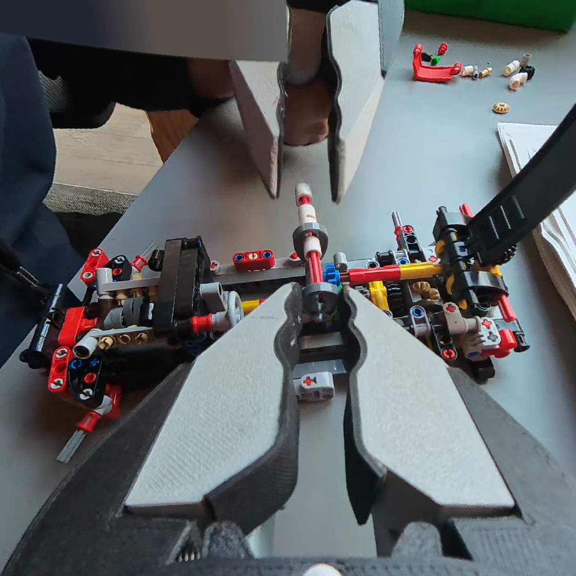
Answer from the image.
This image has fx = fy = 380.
### What distance is point 98,201 from the camera at? Tell me briefly.
The depth is 1503 mm.

### What distance is the grey table @ 431,170 from the camera at? Tell me briefly.
The depth is 288 mm.

### What distance is point 214,477 from the camera at? Tell me briefly.
The depth is 66 mm.

### What distance is point 194,394 from the camera at? Tell me briefly.
The depth is 86 mm.

### What distance is point 427,342 from the camera at? Tell me briefly.
The depth is 175 mm.

